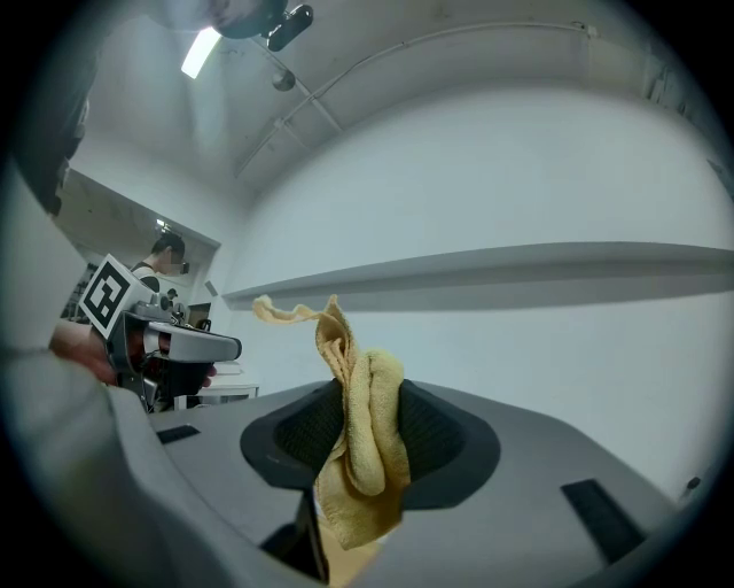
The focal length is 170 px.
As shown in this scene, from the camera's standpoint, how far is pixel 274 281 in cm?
102.1

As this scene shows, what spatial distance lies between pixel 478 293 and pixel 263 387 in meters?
1.429

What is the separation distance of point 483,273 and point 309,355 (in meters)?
0.936

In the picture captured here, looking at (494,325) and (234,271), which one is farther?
(234,271)

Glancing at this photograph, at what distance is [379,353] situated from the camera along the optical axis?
9.5 cm

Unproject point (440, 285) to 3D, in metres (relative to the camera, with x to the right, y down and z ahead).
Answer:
(0.292, -0.041, 0.674)

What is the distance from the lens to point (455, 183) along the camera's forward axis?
1.906 ft

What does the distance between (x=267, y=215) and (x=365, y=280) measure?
1410mm

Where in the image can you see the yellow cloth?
(366,443)

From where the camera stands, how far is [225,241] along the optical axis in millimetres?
1849

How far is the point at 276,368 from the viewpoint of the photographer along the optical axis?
3.354 feet

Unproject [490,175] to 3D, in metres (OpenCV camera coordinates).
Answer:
(0.472, -0.469, 0.512)

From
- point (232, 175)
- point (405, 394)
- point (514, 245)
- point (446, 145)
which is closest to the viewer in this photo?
point (405, 394)

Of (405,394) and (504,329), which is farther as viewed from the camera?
(504,329)

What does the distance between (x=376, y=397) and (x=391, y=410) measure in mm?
11

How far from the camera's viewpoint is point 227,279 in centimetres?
165.9

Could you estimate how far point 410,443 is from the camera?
7.5 cm

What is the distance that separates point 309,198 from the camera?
114.0 centimetres
